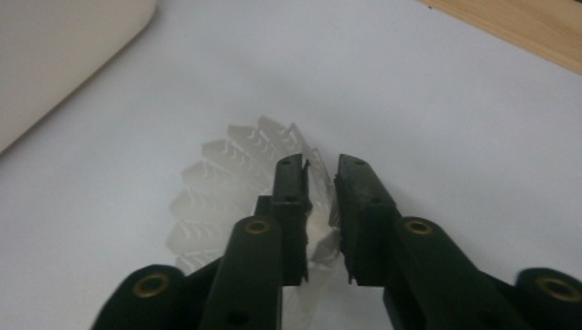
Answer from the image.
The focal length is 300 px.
Estimate depth: the spot at pixel (92, 151). Answer in mm. 171 millimetres.
What distance separates the spot at pixel (212, 169) from the camera, in mm? 167 millimetres.
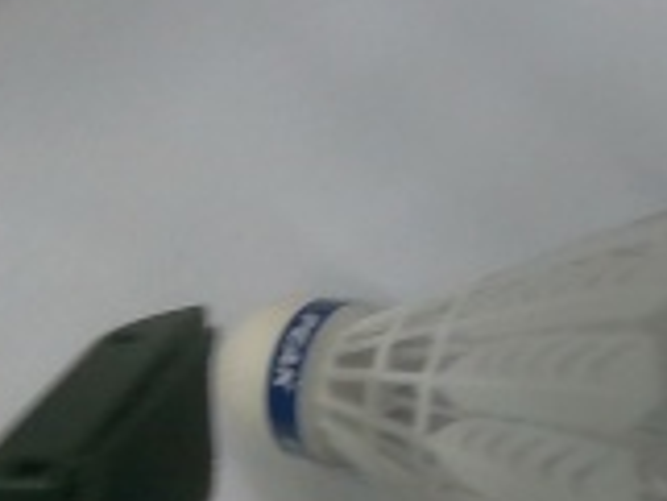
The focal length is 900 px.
Estimate depth: the spot at pixel (159, 267). Answer in mm. 177 millimetres.
What distance separates the spot at pixel (333, 287) from the camera, in mm? 166 millimetres.
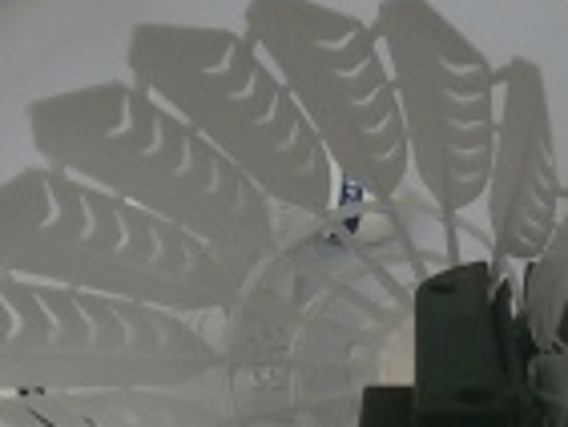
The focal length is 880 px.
Estimate depth: the spot at pixel (473, 110). Answer in mm. 152 millimetres.
What distance separates the spot at pixel (30, 14) from the camera, in mm? 326 millimetres.
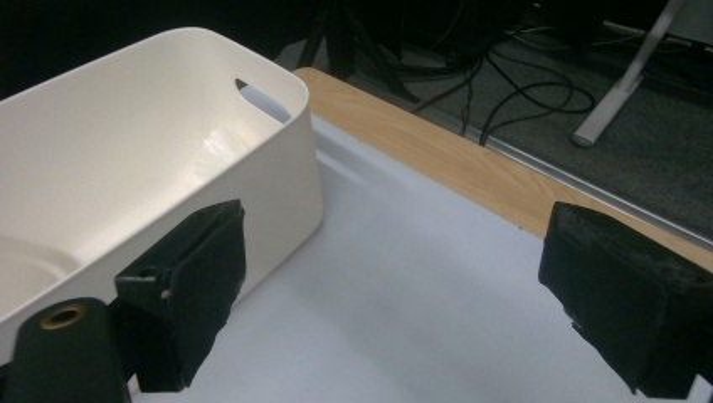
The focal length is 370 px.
Estimate depth: the spot at pixel (582, 348). Answer in mm. 279 millimetres.
What distance separates the spot at pixel (118, 237) from the camera, in mm? 360 millimetres.
